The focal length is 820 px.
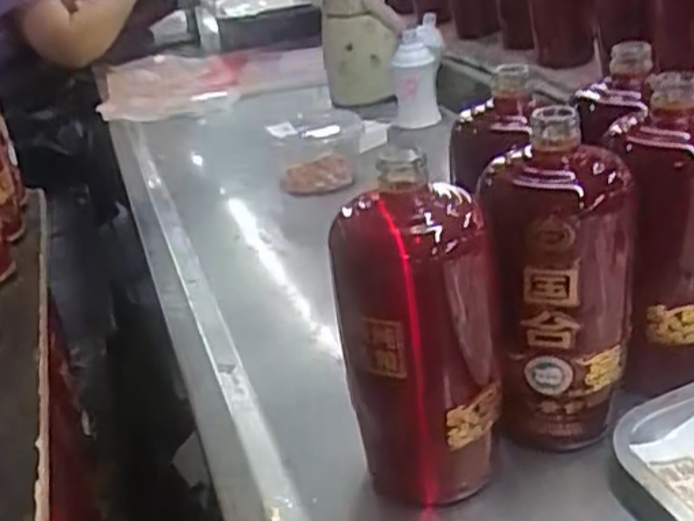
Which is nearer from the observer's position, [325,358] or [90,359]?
[90,359]

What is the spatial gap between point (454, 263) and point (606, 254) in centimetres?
9.1

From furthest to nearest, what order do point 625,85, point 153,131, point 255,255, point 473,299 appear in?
point 255,255 → point 153,131 → point 625,85 → point 473,299

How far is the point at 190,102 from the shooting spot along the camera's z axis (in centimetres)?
134.9

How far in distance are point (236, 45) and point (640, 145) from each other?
1.20 meters

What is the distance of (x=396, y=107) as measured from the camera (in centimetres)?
123.7

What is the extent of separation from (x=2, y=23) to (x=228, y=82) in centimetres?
45.2

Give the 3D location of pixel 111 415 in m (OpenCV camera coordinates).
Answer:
(-0.261, 0.171, 0.903)

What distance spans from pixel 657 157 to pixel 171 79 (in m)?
1.08

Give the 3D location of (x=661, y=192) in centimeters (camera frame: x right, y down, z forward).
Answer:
(18.9, -4.0, 49.3)

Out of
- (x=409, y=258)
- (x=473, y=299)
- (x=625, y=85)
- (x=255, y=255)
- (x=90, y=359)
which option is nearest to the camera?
(x=409, y=258)

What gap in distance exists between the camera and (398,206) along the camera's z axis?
0.40 metres

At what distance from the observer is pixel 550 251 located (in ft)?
1.37

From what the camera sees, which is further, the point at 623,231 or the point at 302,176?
the point at 302,176

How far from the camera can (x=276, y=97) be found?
54.70 inches

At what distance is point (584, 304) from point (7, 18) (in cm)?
135.1

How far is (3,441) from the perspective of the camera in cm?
53.2

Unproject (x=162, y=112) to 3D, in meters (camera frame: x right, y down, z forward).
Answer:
(-0.304, -0.245, 1.352)

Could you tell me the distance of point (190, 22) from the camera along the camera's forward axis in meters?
1.72

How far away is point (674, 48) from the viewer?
34.61 inches

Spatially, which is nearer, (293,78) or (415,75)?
(415,75)

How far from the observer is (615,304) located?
17.77 inches

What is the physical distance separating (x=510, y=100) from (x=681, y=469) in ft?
0.81
